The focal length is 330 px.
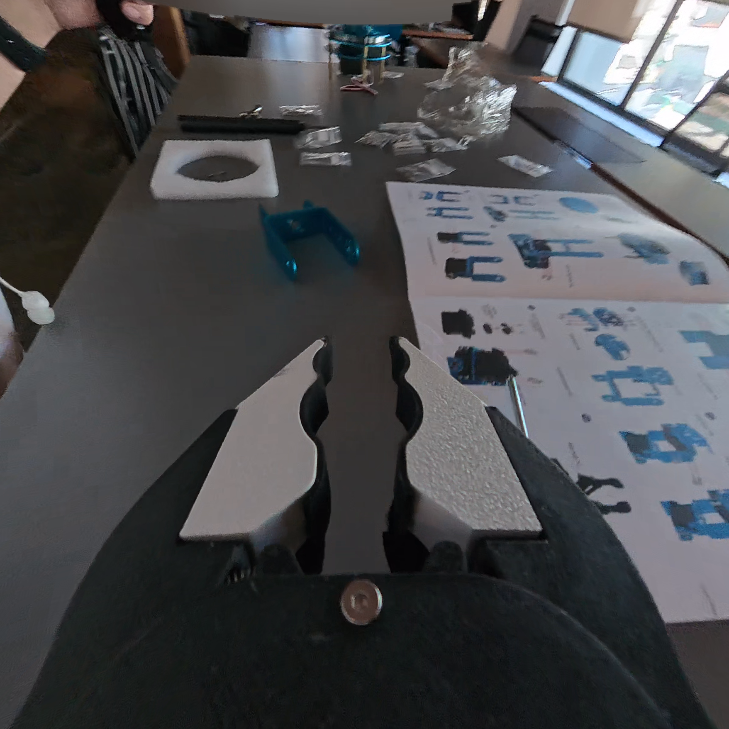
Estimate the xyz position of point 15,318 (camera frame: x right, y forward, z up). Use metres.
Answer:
(-1.683, 1.633, 0.222)

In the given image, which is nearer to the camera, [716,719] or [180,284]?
[716,719]

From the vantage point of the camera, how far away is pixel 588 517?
0.065 m

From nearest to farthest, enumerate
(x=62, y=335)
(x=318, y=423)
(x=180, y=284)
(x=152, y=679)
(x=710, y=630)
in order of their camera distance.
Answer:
(x=152, y=679) → (x=318, y=423) → (x=710, y=630) → (x=62, y=335) → (x=180, y=284)

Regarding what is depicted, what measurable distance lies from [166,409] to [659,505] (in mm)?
268

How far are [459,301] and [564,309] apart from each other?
3.31 inches

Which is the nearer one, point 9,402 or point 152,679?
point 152,679

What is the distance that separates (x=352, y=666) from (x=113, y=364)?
223mm

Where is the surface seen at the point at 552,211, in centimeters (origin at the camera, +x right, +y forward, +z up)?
(20.5, 36.4, 16.7)

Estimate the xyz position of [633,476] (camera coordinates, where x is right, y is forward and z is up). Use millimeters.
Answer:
(147, 180, -61)

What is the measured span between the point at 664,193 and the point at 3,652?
68.6 centimetres

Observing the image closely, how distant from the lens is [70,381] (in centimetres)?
19.4

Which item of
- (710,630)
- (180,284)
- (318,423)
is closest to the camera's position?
(318,423)

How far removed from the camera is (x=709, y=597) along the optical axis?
0.146 meters

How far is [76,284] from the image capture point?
245 millimetres

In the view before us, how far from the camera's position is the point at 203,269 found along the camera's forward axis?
26.7 centimetres

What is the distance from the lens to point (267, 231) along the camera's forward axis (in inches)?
11.00

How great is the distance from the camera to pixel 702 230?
372 millimetres

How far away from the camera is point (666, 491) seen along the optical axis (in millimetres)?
176

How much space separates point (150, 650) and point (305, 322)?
205 mm

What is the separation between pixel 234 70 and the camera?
25.27 inches

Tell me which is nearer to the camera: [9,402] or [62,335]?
[9,402]

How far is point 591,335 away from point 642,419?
70 mm
